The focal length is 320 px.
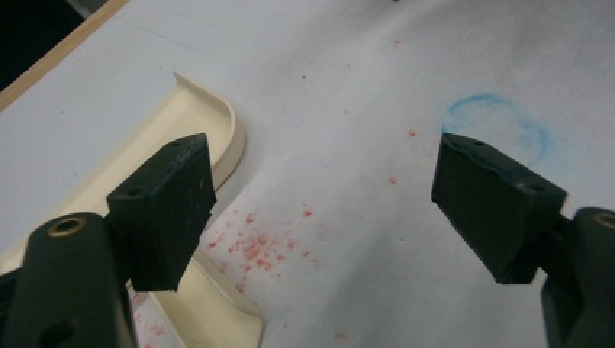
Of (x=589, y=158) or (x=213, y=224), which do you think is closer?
(x=589, y=158)

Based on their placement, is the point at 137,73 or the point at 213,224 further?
the point at 137,73

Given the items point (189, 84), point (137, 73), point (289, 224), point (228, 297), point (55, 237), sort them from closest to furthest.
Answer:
point (55, 237)
point (228, 297)
point (289, 224)
point (189, 84)
point (137, 73)

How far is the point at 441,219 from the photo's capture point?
143 mm

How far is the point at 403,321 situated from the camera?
5.05 inches

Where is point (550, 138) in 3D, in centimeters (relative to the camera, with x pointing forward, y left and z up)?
(14.5, -11.3, 1.7)

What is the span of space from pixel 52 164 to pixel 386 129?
256 mm

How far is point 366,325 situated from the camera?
131mm

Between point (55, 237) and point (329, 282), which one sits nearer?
point (55, 237)

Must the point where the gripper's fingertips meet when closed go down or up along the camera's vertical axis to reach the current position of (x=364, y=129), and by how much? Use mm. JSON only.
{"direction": "up", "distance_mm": 20}

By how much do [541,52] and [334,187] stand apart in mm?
133

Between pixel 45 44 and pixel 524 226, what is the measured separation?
1.857 metres

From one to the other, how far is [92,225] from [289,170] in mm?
115

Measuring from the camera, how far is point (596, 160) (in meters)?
0.135

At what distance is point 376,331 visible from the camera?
0.424ft

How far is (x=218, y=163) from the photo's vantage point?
175 mm

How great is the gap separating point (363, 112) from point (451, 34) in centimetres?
7.5

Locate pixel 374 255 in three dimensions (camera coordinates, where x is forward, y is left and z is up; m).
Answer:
(0.144, -0.031, -0.037)

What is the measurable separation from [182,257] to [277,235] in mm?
80

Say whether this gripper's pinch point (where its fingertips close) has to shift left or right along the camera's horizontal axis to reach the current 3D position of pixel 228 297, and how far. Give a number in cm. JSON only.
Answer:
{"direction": "left", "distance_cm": 3.8}

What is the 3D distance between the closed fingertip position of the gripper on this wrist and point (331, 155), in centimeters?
6.9

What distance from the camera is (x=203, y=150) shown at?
0.334 feet

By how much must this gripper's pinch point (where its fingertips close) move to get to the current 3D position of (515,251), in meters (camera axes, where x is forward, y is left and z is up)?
(-0.032, -0.046, -0.023)

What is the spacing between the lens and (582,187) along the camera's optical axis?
0.132m

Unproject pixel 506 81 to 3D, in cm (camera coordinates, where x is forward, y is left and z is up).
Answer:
(16.5, -10.5, 4.9)

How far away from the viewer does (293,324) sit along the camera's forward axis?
14.0 cm

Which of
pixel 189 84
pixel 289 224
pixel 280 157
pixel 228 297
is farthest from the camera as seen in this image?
pixel 189 84
